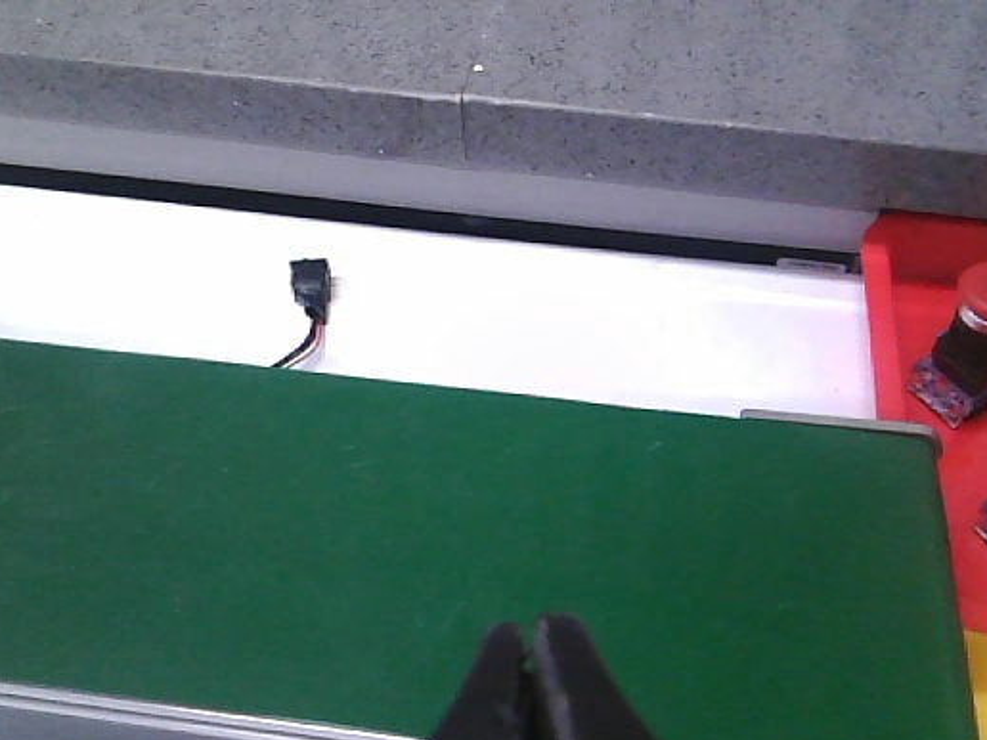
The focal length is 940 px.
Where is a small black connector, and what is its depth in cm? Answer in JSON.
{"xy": [310, 276], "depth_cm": 51.5}
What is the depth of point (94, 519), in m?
0.354
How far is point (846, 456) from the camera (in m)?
0.370
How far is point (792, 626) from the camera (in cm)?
32.6
